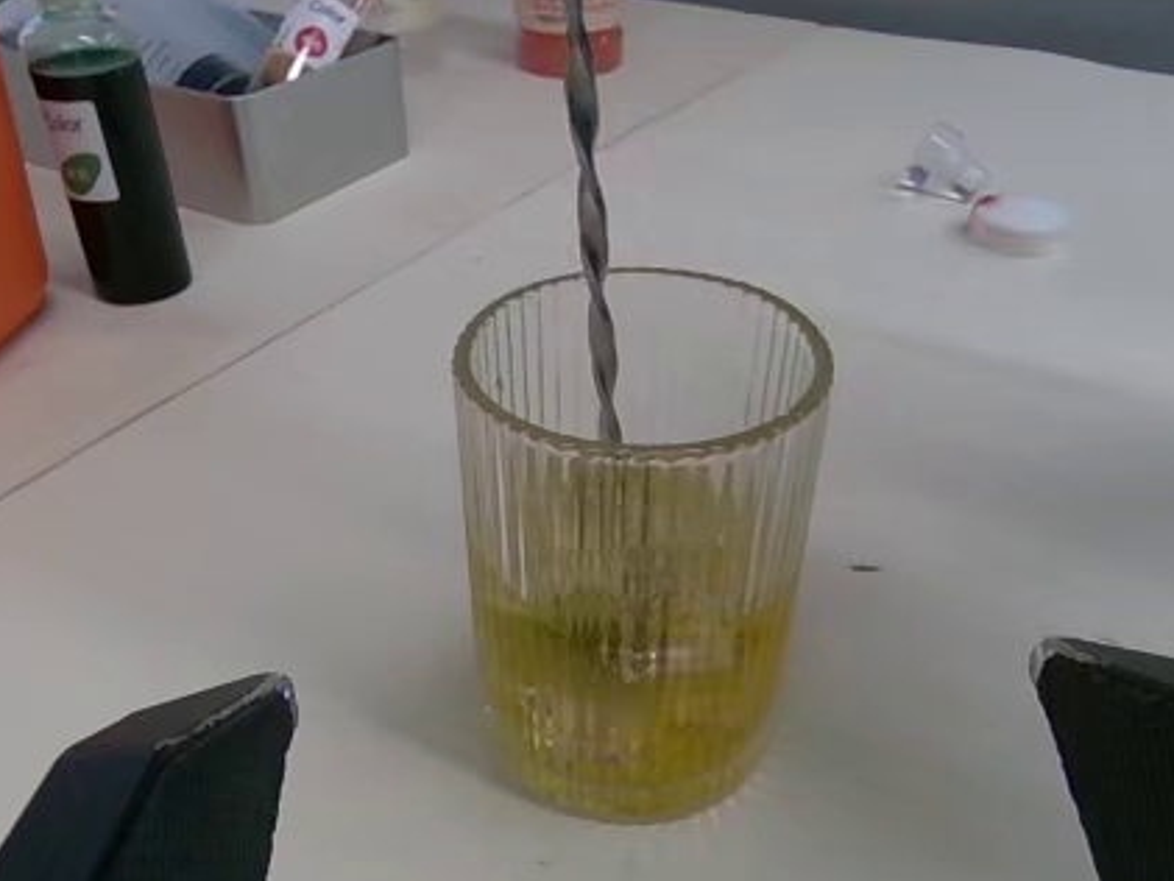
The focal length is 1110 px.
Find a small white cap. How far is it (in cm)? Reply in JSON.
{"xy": [1016, 224], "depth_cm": 43.4}
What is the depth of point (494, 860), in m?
0.23
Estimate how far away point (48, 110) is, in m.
0.37
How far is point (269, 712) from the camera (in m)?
0.10
